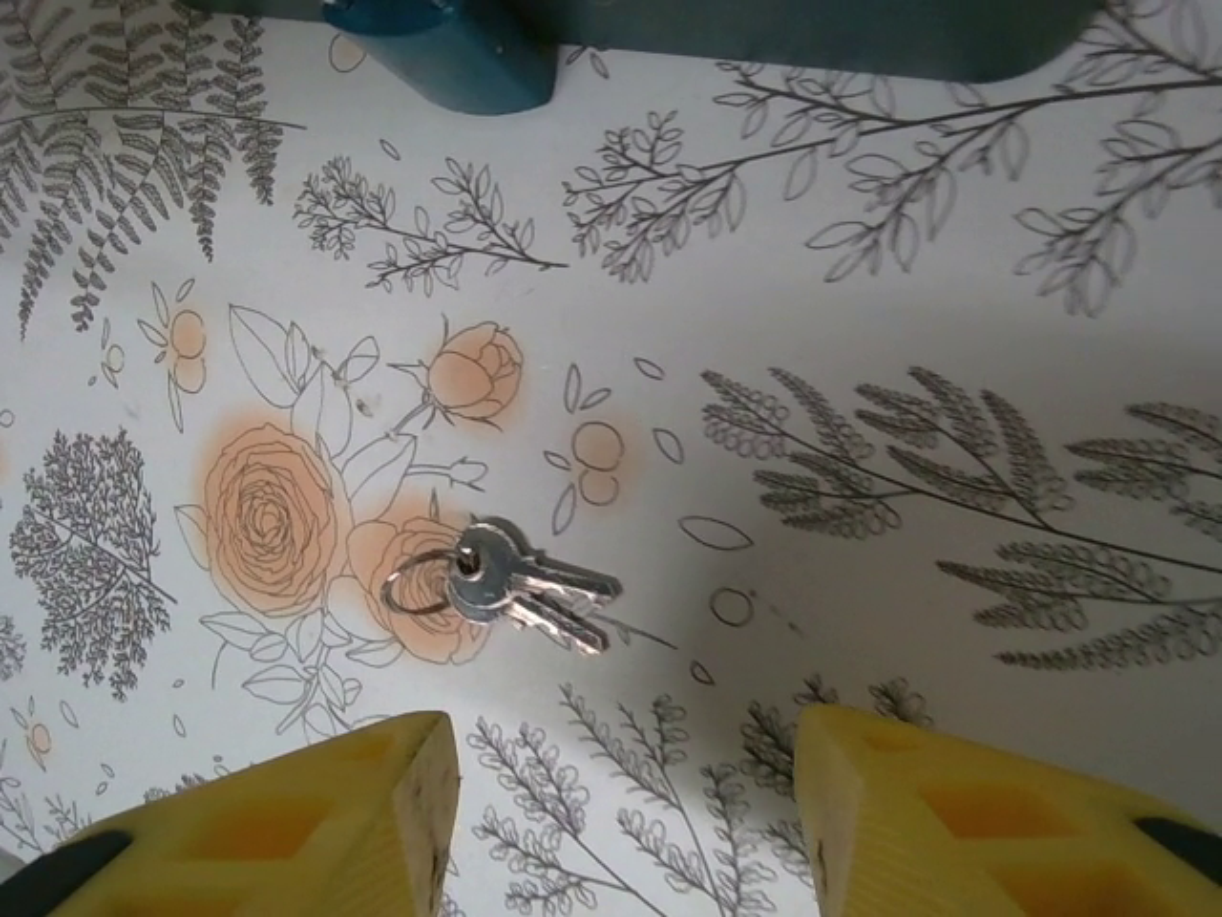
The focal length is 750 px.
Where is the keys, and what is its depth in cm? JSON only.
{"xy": [501, 583], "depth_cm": 12.8}
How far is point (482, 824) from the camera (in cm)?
13.2
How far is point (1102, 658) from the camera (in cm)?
9.3
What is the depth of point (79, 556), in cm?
17.5
